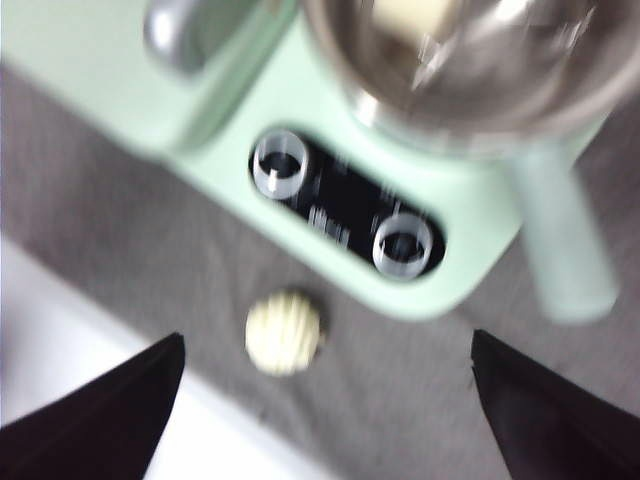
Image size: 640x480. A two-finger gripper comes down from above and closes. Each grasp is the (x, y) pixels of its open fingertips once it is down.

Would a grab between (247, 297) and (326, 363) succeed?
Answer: Yes

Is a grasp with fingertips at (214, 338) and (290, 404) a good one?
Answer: No

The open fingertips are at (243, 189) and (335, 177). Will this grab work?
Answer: Yes

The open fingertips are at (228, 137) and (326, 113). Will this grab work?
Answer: No

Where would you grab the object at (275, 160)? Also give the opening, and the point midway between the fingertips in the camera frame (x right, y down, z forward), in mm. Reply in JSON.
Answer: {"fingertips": [[243, 179], [329, 155]], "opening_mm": 56, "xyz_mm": [-26, -44, 277]}

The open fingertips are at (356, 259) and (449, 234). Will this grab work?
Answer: Yes

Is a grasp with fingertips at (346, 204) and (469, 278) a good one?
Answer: Yes

